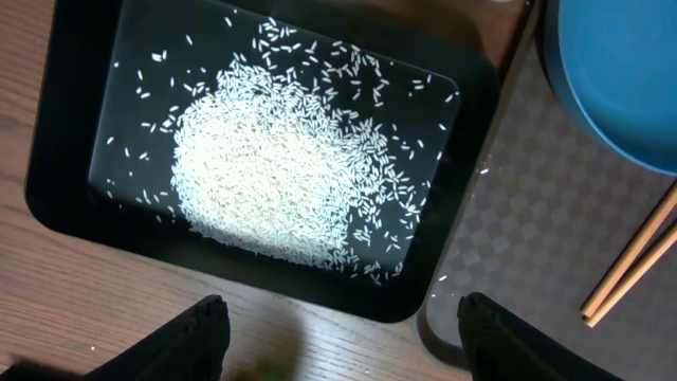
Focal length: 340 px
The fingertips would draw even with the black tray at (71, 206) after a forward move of 0.141 m.
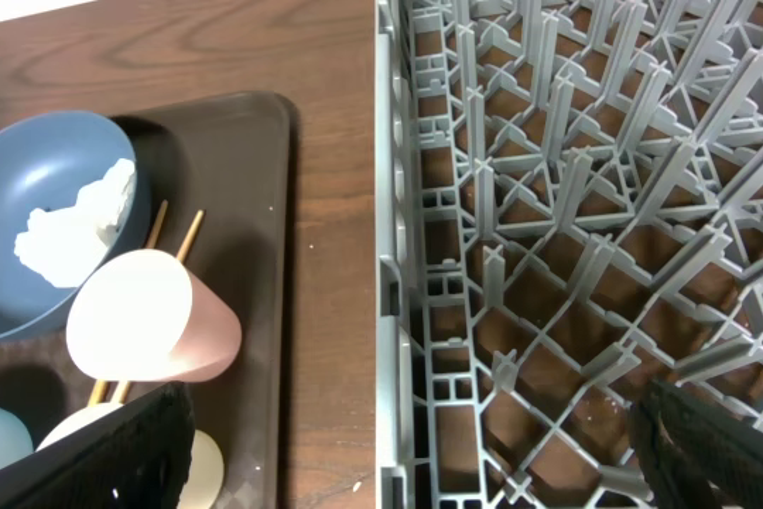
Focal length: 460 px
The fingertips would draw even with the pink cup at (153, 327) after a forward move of 0.140 m.
